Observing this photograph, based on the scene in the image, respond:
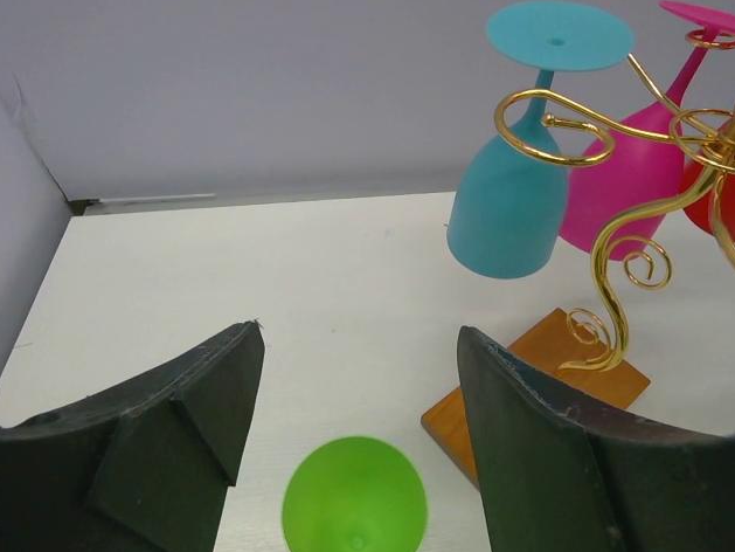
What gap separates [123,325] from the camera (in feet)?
1.74

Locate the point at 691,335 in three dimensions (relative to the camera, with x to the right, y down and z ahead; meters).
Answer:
(0.373, 0.068, 0.516)

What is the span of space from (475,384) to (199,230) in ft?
1.90

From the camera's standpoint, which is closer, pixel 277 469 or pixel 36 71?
pixel 277 469

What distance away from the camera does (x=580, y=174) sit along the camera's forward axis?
38.1 centimetres

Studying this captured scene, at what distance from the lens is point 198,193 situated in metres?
0.69

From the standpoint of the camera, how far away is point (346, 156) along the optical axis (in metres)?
0.67

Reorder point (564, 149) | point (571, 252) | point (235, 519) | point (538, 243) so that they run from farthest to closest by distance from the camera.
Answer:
point (564, 149), point (571, 252), point (235, 519), point (538, 243)

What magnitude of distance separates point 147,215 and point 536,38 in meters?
0.58

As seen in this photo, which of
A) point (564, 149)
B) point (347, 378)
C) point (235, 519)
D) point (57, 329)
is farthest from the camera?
point (564, 149)

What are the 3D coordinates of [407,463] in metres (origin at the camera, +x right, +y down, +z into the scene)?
(0.024, 0.112, 0.270)

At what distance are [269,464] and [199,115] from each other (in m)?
0.44

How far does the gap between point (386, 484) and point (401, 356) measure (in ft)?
0.72

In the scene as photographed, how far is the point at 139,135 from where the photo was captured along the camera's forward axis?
60.9cm

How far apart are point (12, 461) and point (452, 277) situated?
544 mm

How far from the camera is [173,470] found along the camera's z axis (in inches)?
3.40

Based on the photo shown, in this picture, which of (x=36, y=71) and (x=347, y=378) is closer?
(x=347, y=378)

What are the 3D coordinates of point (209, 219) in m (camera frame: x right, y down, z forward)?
(-0.222, -0.079, 0.645)

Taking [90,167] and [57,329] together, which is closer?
[57,329]

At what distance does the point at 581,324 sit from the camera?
0.50 meters

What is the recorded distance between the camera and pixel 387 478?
285 millimetres

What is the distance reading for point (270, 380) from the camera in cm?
48.4

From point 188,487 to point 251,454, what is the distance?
0.37m
